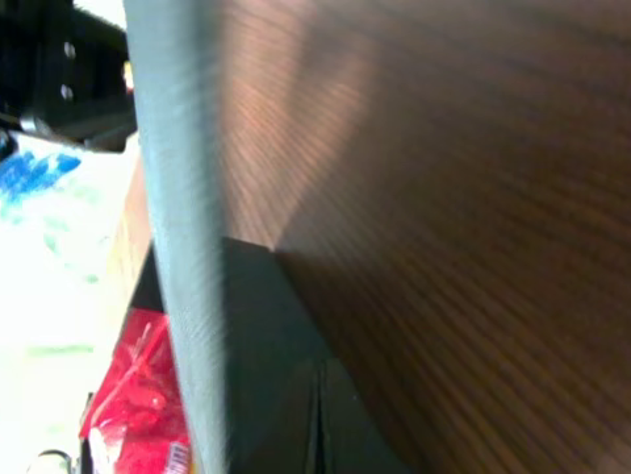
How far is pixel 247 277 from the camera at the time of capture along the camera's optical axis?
26.5cm

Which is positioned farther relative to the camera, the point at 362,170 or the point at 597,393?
the point at 362,170

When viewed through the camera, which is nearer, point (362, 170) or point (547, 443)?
point (547, 443)

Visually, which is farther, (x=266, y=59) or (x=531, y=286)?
(x=266, y=59)

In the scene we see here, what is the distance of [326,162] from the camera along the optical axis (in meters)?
0.255

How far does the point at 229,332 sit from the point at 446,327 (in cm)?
11.9

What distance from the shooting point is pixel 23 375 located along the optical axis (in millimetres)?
1283

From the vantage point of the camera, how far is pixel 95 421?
0.819ft

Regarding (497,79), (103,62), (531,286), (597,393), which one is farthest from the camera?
(103,62)

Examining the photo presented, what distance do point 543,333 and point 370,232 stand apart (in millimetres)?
95

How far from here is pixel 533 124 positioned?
148mm

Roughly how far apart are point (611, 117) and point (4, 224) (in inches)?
50.92

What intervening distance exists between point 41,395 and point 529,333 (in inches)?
62.94

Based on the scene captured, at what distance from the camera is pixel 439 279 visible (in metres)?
0.168

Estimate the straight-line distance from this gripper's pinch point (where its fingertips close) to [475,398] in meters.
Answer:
0.078

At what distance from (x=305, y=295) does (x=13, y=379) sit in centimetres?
142.7

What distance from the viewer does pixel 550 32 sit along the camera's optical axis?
0.490 ft

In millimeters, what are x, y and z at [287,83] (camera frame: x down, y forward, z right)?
(-116, 322, -21)

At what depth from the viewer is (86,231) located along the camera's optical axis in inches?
46.06

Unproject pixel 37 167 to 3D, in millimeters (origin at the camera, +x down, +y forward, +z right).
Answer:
(-171, 1045, -689)

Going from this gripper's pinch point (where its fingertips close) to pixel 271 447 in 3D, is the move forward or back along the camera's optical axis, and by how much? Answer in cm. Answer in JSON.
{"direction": "back", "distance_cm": 3.3}

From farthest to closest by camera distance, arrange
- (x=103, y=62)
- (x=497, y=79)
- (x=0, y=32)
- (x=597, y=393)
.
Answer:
(x=103, y=62), (x=0, y=32), (x=497, y=79), (x=597, y=393)

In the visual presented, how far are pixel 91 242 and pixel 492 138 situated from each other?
1.247 meters

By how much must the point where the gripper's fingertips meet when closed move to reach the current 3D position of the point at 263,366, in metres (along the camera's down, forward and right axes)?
(0.030, 0.116, -0.025)

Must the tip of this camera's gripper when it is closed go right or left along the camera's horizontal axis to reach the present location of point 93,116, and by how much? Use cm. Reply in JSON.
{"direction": "left", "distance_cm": 11.4}

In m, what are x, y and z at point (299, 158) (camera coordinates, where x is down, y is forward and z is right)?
(-0.052, 0.284, -0.011)

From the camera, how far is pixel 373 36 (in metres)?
0.239
